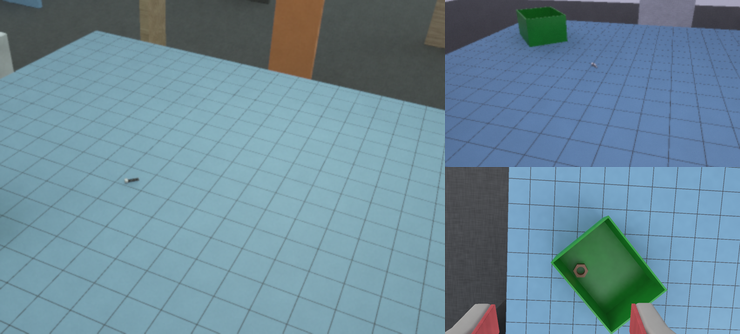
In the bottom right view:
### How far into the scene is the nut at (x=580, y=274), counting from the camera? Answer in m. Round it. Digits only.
0.44

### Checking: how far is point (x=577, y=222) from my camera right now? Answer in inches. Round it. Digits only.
17

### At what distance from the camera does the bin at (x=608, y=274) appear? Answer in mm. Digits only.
454

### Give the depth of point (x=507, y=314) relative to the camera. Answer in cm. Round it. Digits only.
45

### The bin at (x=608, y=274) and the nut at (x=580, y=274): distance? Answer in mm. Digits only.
58

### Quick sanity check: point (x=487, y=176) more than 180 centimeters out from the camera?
No

